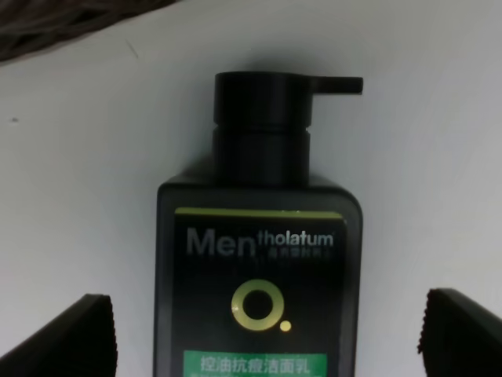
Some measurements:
Question: Tool tip moves 1 inch along its heading. Still short of the dark basket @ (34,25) afterwards? Yes or no?
Answer: yes

Question: Based on this wrist cam shot, is the dark basket left of where the TCP is now? Yes or no?
Answer: yes

Question: Range to the dark green bottle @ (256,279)? Measure in inches. Round it. Use a full sentence.
Answer: From the lens, the dark green bottle is about 6 inches away.

